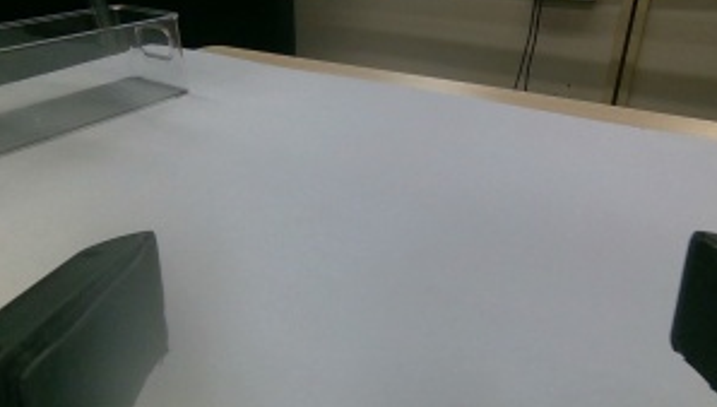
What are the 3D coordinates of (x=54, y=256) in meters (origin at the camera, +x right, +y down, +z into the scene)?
(-0.161, 0.028, 0.278)

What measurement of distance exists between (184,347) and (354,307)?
0.244 ft

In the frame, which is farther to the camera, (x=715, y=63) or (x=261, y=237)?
(x=715, y=63)

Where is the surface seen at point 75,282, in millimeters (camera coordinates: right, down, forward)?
(-39, 11, 71)

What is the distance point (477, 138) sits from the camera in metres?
0.396

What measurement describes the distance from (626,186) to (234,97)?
1.130 feet

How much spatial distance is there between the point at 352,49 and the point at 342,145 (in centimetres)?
146.4

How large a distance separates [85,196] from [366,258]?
194 mm

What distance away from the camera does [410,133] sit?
16.03 inches

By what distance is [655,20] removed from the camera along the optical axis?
4.294 ft

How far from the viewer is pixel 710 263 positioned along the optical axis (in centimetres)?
8.0

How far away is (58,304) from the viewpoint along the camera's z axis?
0.216ft

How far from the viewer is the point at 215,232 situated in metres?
0.293

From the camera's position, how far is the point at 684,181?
32.4 centimetres

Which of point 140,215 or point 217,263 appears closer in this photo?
point 217,263

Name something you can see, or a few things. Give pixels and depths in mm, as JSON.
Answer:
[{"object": "tray", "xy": [15, 80], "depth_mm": 383}]

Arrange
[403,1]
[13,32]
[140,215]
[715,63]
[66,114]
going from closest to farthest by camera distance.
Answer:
1. [140,215]
2. [66,114]
3. [13,32]
4. [715,63]
5. [403,1]

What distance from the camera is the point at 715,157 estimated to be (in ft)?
1.152
